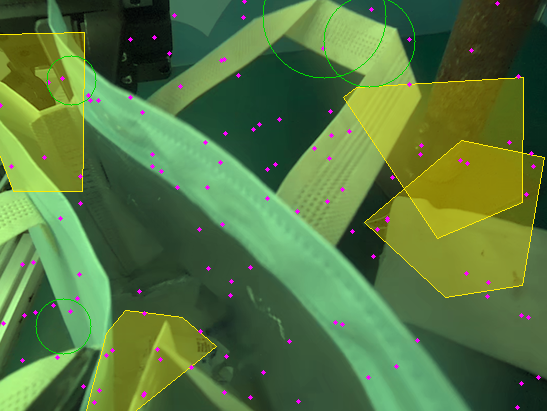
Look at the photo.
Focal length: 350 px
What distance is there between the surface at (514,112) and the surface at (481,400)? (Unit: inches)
14.1
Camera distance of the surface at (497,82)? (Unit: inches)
13.2
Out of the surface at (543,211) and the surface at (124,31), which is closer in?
surface at (124,31)
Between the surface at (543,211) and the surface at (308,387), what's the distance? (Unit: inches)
14.7
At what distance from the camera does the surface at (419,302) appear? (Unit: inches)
13.9
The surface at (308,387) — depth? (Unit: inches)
6.2
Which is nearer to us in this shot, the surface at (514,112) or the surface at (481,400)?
surface at (481,400)
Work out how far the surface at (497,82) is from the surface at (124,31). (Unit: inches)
12.7
